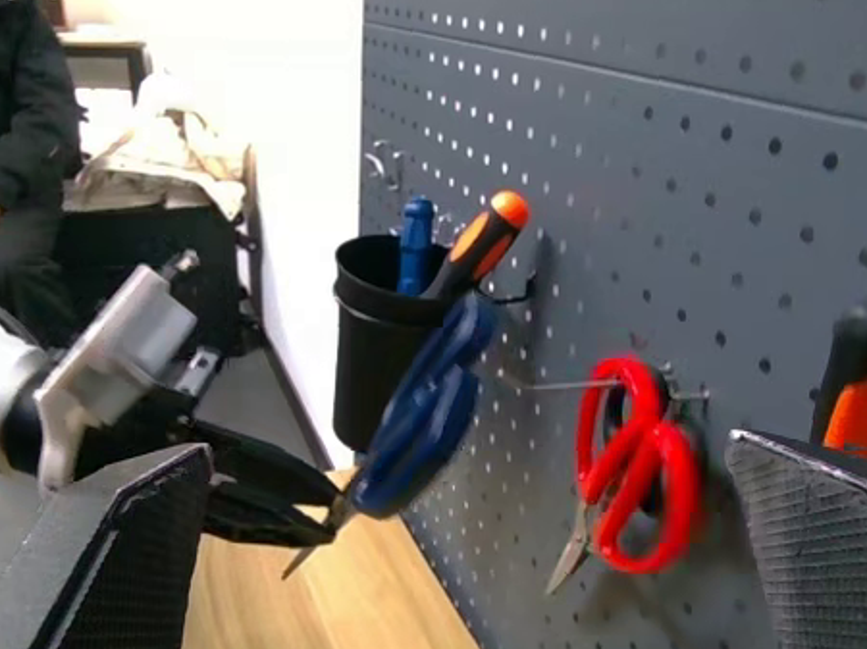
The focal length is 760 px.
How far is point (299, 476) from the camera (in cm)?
34.6
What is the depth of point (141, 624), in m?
0.08
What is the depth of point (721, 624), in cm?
31.6
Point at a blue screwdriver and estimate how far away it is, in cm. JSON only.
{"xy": [419, 212], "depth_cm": 44.2}
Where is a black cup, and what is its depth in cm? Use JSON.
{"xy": [388, 324], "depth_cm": 42.1}
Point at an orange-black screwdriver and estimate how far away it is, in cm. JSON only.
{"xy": [482, 245], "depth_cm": 40.9}
